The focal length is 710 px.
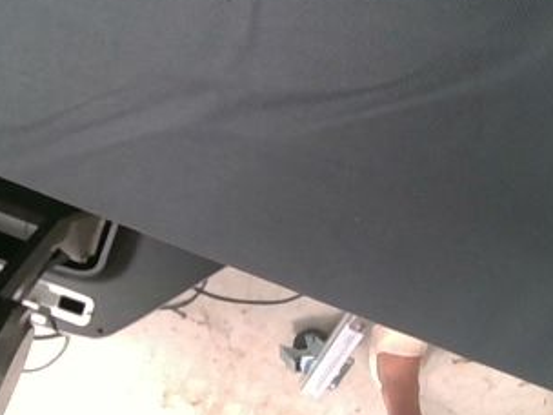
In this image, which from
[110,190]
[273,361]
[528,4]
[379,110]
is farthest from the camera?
[273,361]

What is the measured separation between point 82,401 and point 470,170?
151.6cm

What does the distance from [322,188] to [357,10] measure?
2.43 inches

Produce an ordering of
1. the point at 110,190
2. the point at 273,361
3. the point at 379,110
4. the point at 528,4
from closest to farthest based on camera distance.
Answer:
the point at 528,4
the point at 379,110
the point at 110,190
the point at 273,361

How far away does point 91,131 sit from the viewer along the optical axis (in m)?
0.236

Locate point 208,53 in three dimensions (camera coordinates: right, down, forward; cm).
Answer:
(-2.1, -4.8, 21.9)

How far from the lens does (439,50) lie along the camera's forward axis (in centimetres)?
21.3

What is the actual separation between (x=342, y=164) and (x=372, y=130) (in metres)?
0.016

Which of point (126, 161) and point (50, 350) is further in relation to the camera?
point (50, 350)

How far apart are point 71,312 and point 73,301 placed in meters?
0.023

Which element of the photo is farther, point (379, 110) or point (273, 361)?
point (273, 361)

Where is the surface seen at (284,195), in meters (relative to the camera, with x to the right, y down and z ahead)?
(0.003, -0.004, 0.244)

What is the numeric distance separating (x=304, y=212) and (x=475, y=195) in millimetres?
58

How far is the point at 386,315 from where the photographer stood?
0.268m

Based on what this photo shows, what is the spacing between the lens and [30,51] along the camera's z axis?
22.2 centimetres

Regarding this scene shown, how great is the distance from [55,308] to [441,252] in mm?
843

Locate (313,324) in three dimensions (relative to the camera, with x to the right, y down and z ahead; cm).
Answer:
(7.4, 23.5, 140.5)

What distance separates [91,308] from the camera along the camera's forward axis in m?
0.992

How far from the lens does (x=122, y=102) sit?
229mm

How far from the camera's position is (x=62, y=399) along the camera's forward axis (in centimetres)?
158.9

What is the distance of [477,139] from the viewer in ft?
0.745

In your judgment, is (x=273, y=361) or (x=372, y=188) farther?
(x=273, y=361)

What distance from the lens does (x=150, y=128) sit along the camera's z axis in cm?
23.3
